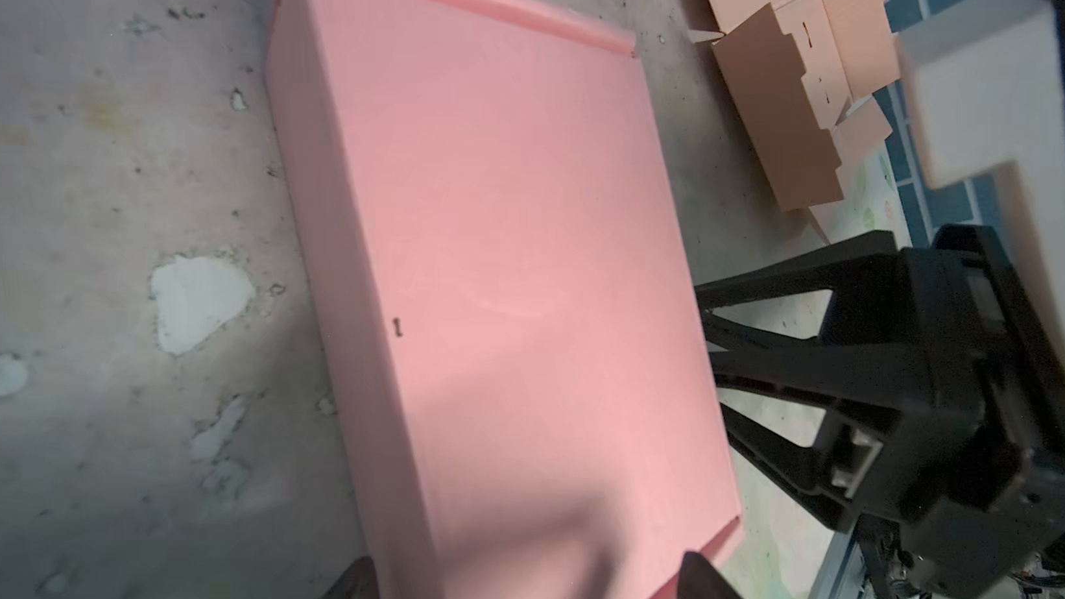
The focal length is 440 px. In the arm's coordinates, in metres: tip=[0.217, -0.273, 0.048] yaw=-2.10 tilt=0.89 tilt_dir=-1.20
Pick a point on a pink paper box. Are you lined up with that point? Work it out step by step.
Pink paper box: pixel (543, 478)
Spot straight below the gripper: (521, 575)
Error right in the image ~ 0.003 m
Error up in the image ~ 0.019 m
Image right, in the arm's axes = (cos(yaw), sin(yaw)) = (cos(-2.10), sin(-2.10)) = (-0.505, -0.863)
Image up, in the arm's axes = (-sin(yaw), cos(yaw)) = (0.863, -0.505)
Move = error right * image right + error up * image up = 0.003 * (-0.505, -0.863) + 0.019 * (0.863, -0.505) = (0.015, -0.012) m
Target = tip + move = (0.217, -0.273) + (0.015, -0.012) = (0.232, -0.285) m
Length of the move = sqrt(0.015**2 + (-0.012)**2) = 0.019 m
Lined up (within 0.02 m)? 0.019 < 0.02, so yes
